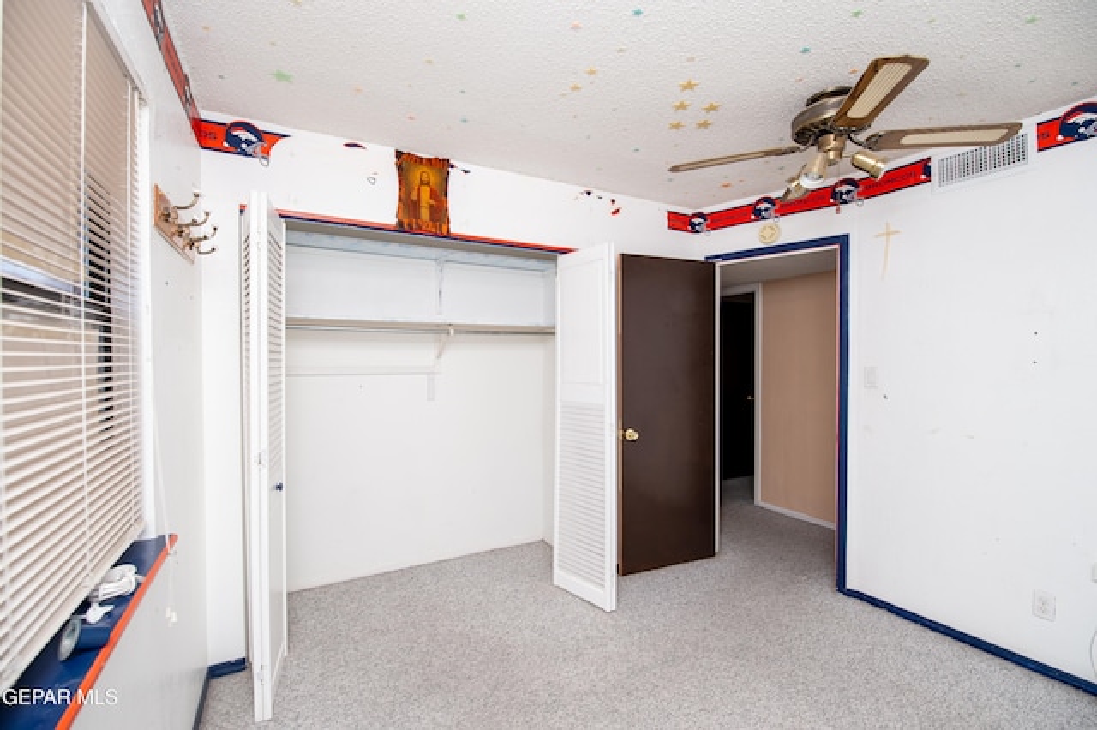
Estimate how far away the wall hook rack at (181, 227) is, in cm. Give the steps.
Opposite edges: (193, 192), (193, 258)
Physical span ≈ 21.3 cm
Apparent span = 258 - 192 = 66 px
Focal length ≈ 470 px
Depth = focal length * physical span / apparent span = 470 * 21.3 / 66 = 151.7 cm
